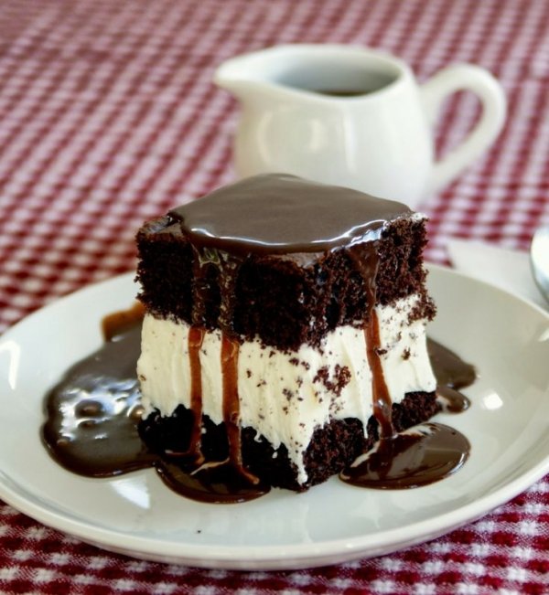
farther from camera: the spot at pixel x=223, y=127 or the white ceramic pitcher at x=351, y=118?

spot at pixel x=223, y=127

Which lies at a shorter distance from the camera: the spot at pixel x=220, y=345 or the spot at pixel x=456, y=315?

spot at pixel x=220, y=345

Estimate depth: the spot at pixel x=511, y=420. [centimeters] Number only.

43.9

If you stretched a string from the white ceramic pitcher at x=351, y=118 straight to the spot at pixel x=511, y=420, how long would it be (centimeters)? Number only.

14.7

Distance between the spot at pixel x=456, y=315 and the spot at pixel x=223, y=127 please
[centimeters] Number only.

22.7

